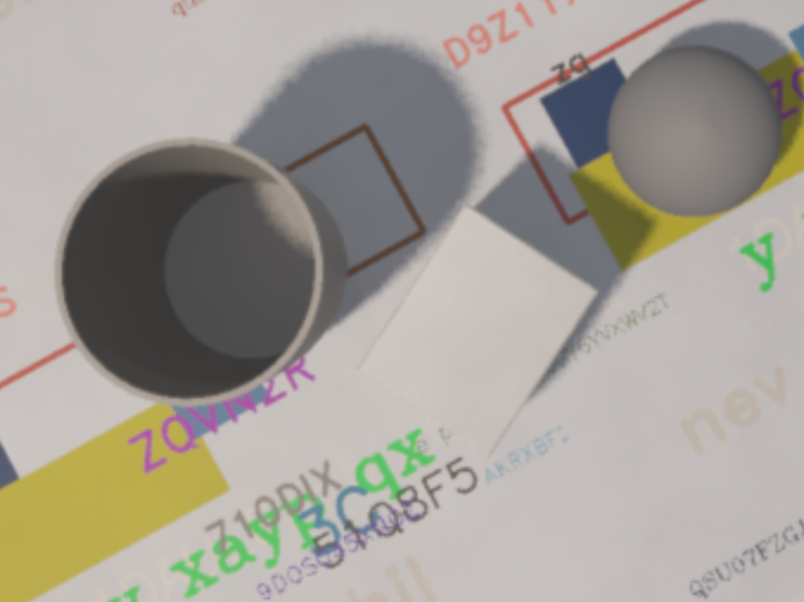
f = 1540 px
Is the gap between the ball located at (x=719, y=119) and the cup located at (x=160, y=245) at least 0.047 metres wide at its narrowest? yes
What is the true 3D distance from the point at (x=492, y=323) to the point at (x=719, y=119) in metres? 0.095 metres
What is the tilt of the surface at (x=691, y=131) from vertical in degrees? 80 degrees
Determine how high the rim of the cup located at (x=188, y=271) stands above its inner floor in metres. 0.108 metres
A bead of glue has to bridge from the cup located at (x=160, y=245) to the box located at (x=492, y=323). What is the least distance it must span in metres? 0.015 metres
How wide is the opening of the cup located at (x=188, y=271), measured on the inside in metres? 0.069 metres
